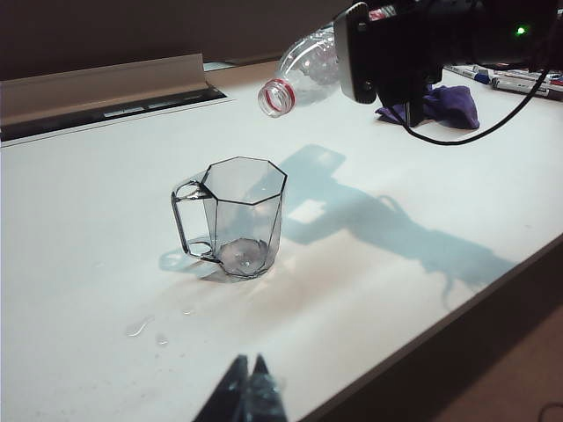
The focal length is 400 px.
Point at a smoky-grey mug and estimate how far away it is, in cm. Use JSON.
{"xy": [237, 219], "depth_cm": 35.5}
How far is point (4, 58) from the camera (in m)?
0.620
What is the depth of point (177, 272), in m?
0.411
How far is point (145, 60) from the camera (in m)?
0.755
